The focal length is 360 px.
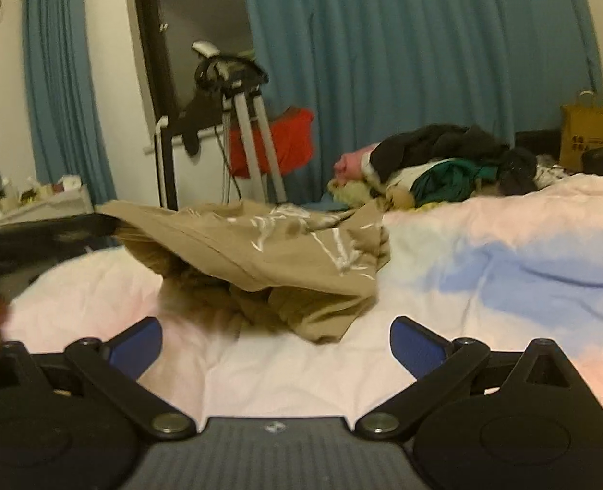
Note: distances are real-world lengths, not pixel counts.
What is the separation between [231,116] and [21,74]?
1843 mm

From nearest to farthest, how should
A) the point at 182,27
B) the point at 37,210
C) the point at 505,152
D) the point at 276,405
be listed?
1. the point at 276,405
2. the point at 505,152
3. the point at 37,210
4. the point at 182,27

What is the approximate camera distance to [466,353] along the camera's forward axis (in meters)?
0.08

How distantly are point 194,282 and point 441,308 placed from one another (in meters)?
0.25

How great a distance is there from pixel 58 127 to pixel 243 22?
51.83 inches

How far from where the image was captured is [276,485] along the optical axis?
0.04 metres

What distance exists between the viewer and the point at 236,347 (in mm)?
295

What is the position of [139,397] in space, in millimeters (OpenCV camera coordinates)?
(-32, 31, 62)

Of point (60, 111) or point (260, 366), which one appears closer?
point (260, 366)

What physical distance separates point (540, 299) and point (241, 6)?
6.260 ft

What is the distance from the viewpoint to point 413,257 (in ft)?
1.31

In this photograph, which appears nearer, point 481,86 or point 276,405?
point 276,405

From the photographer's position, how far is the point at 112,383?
6.5 centimetres

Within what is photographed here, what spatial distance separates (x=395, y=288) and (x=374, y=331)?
73mm

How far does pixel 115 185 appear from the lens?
192.5 cm

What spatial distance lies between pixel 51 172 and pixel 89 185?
308mm

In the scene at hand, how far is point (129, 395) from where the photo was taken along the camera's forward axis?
6.2 centimetres

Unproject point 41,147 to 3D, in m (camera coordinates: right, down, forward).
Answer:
(-1.639, -0.617, 1.752)

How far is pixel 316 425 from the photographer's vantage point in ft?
0.19

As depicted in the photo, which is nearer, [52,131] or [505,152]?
[505,152]

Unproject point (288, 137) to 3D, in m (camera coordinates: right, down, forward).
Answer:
(-0.040, -0.360, 1.161)

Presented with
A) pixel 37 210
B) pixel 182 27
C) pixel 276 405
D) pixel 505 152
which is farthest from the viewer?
pixel 182 27

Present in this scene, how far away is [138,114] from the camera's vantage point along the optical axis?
1.77 m
